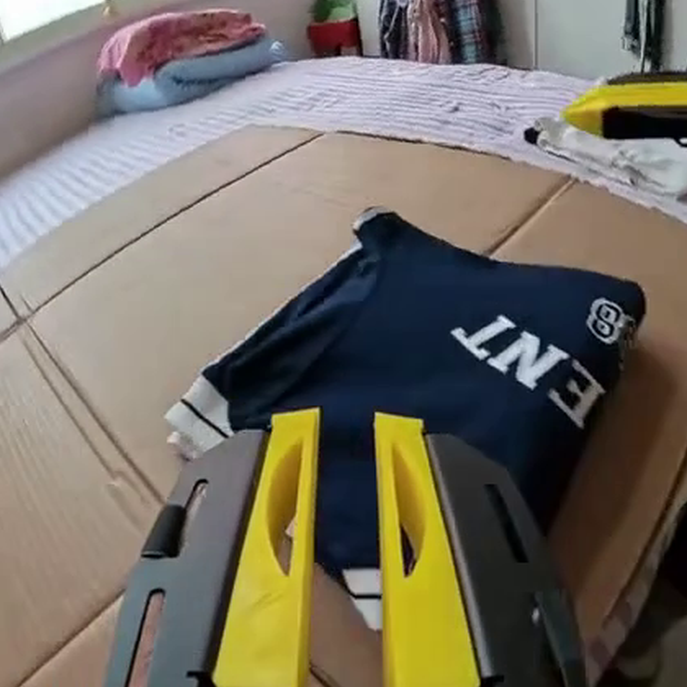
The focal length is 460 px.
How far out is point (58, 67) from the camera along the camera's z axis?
1.668 meters

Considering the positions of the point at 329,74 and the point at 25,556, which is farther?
the point at 329,74

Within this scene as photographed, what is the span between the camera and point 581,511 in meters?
0.305

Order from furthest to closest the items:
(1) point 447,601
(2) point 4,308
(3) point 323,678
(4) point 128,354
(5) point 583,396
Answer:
(2) point 4,308 > (4) point 128,354 > (5) point 583,396 > (3) point 323,678 > (1) point 447,601

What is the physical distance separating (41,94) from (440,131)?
1831 mm

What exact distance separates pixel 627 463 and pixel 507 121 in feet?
2.930

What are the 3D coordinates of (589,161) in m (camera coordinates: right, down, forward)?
(0.437, -0.339, 0.738)

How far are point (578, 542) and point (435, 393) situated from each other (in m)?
0.155

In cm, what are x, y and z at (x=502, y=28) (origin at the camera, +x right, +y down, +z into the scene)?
(76.3, -155.1, 191.3)

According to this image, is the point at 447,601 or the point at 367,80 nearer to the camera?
the point at 447,601

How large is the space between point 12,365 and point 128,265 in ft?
0.771

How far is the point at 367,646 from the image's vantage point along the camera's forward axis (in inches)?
10.05

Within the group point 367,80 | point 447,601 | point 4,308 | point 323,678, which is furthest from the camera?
point 367,80

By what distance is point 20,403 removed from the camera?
0.490m

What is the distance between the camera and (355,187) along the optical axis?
28.85 inches

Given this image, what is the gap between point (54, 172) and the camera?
4.512 feet

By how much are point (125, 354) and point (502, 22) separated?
2340 millimetres

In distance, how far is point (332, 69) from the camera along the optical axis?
1626 mm

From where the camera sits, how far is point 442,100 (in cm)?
115.6

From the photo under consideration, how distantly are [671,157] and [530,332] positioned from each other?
0.645 metres

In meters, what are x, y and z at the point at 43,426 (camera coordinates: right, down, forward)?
(-0.343, 0.083, 0.453)

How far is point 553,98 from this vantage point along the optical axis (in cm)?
104.3
